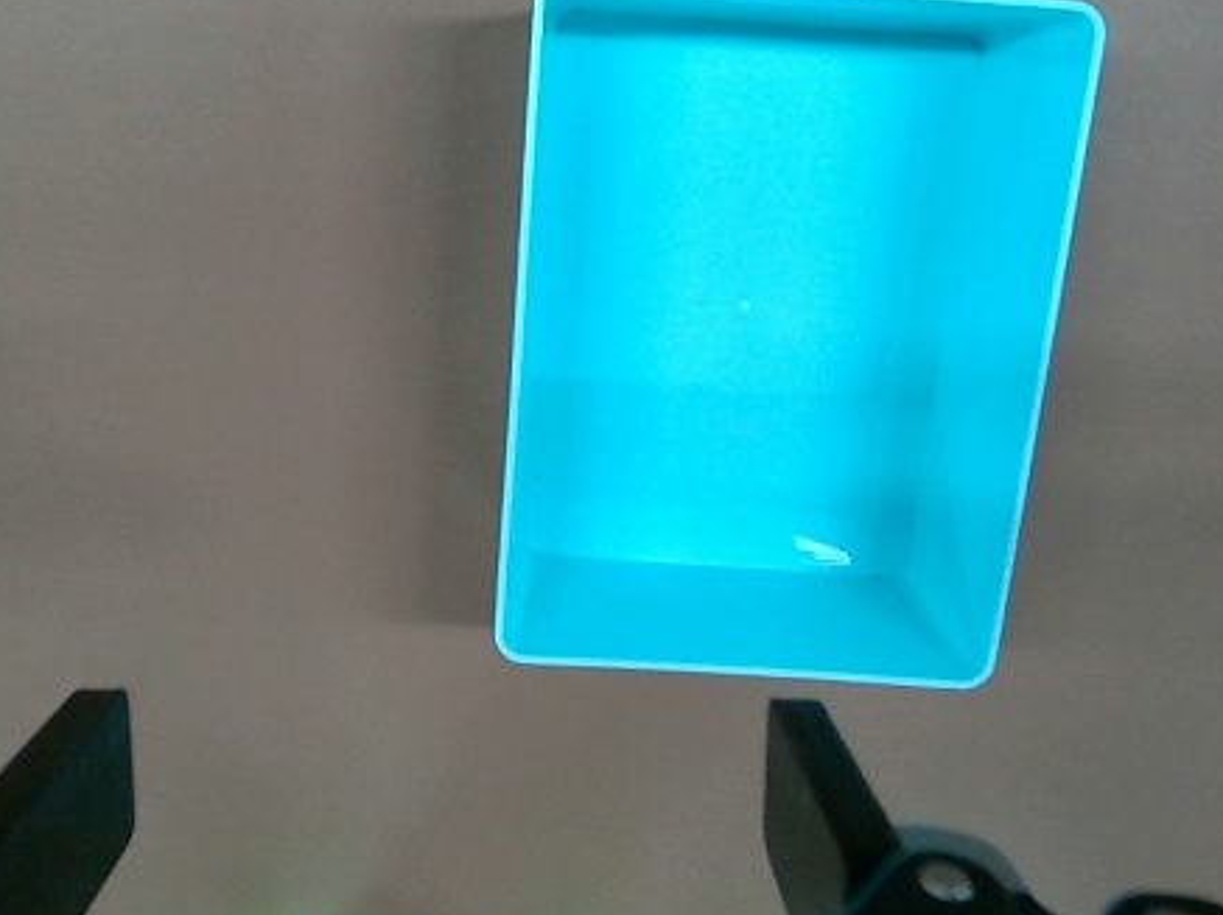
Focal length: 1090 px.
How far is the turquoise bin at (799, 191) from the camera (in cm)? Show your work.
Physical size ~ 26.0 cm
Opposite edges: (516, 310), (1049, 348)
Size in the image = sqrt((1049 - 516)**2 + (348 - 310)**2) = 534 px
Distance from the camera = focal length * physical size / size in the image = 1090 * 26.0 / 534 = 53.1 cm
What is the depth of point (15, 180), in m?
0.563
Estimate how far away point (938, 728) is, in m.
0.627
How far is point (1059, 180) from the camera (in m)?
0.483
